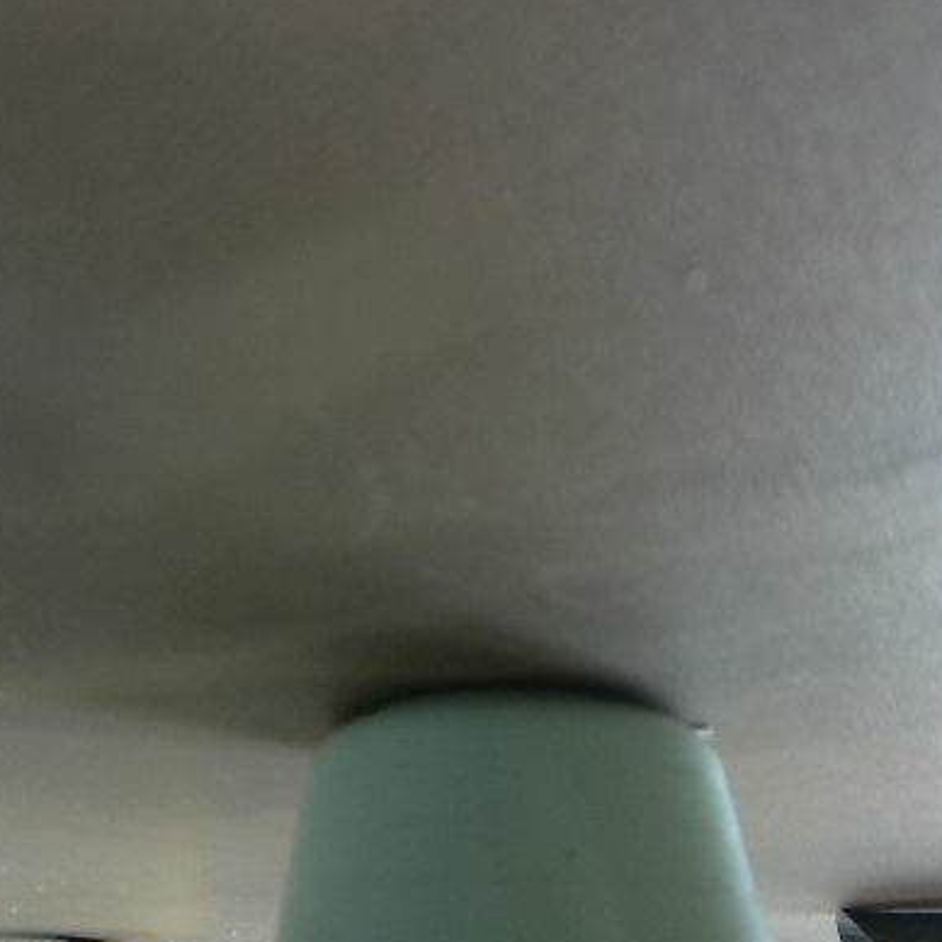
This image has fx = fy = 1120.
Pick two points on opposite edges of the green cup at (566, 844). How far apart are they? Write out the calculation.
Actual size ≈ 5.5 cm
Endpoints: (297, 844), (739, 844)
Apparent size = 739 - 297 = 442 px
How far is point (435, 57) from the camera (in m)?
0.053
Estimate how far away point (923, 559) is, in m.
0.106
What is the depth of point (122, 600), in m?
0.116
